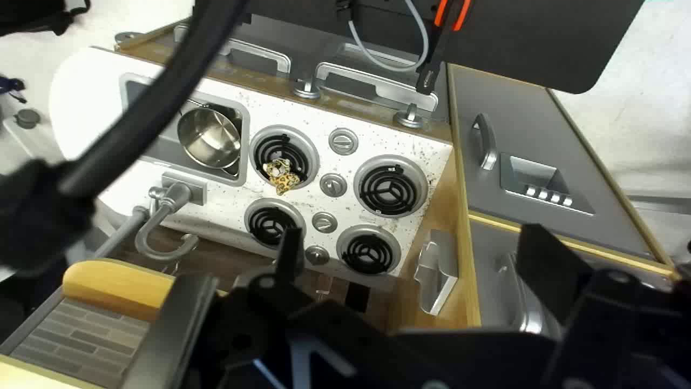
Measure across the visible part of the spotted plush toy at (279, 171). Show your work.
Actual span: about 6.1 cm
Edge pixels: (273, 160), (290, 189)
Span in the image = sqrt((290 - 273)^2 + (189 - 160)^2) = 34 px
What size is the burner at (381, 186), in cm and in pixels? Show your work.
Actual span: about 12.8 cm
Edge pixels: (355, 186), (427, 186)
Span in the image = 427 - 355 = 72 px
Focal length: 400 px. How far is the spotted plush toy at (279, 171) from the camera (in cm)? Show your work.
Distance from the camera = focal length * actual span / span in the image = 400 * 6.1 / 34 = 71.8 cm
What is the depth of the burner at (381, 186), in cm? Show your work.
Distance from the camera = focal length * actual span / span in the image = 400 * 12.8 / 72 = 71.1 cm
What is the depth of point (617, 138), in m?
1.129
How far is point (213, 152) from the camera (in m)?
0.770
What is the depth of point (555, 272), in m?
0.130
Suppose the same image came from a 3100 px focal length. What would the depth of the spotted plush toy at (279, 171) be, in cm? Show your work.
Distance from the camera = focal length * actual span / span in the image = 3100 * 6.1 / 34 = 556.2 cm
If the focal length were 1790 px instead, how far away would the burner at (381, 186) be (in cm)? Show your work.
Distance from the camera = focal length * actual span / span in the image = 1790 * 12.8 / 72 = 318.2 cm
